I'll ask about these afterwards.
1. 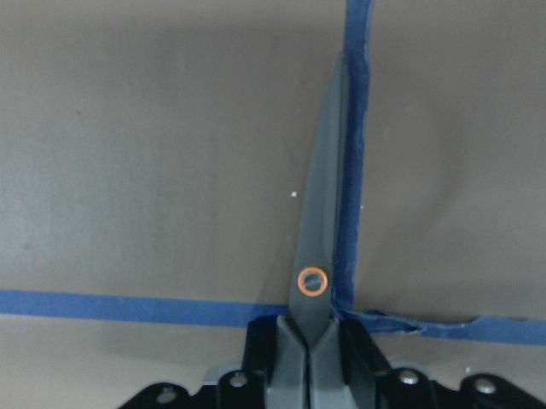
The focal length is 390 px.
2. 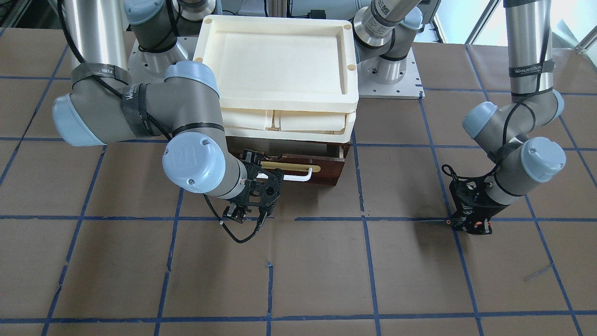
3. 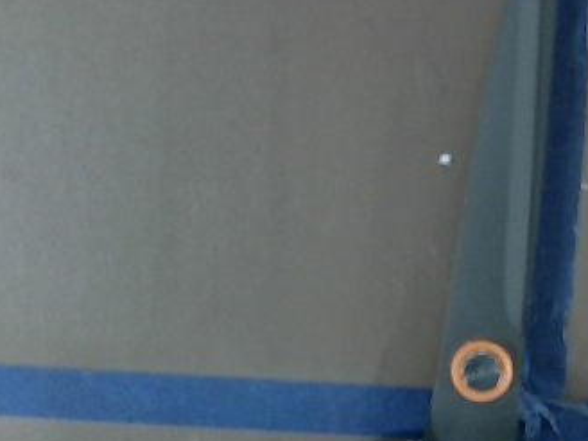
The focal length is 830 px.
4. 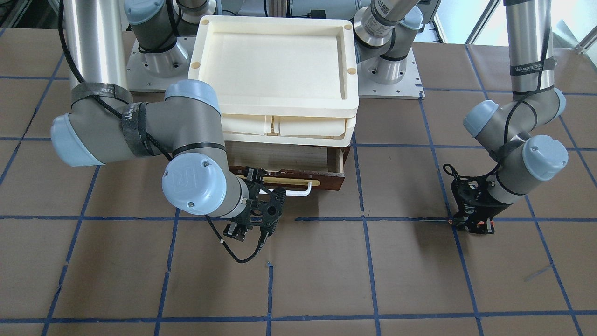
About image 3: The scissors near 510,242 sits 14.3 centimeters from the camera.
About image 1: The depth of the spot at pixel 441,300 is 15.3 centimeters.
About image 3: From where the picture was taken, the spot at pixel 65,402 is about 17.0 centimeters away.
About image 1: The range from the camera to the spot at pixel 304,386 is 13.8 centimeters.
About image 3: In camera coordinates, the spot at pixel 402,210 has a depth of 15.4 centimeters.
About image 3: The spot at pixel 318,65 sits 15.3 centimeters from the camera.
